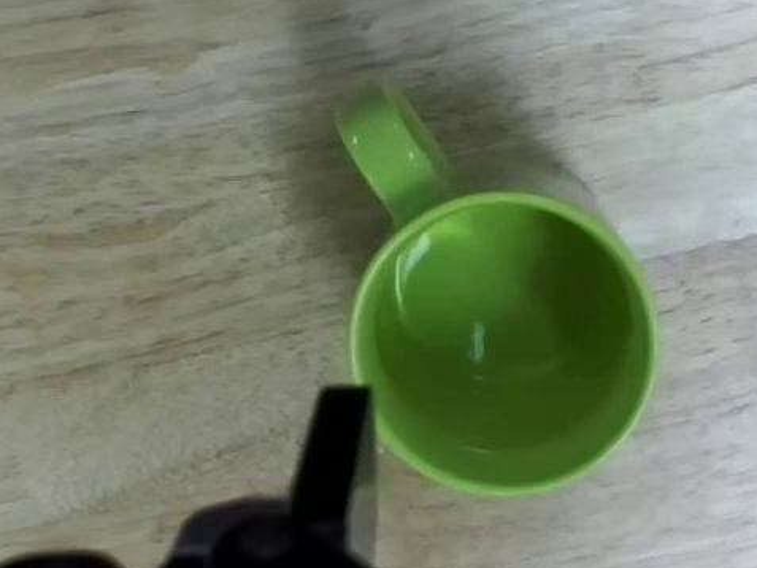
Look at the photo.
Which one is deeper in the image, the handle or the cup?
the cup
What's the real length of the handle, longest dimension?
1.5 inches
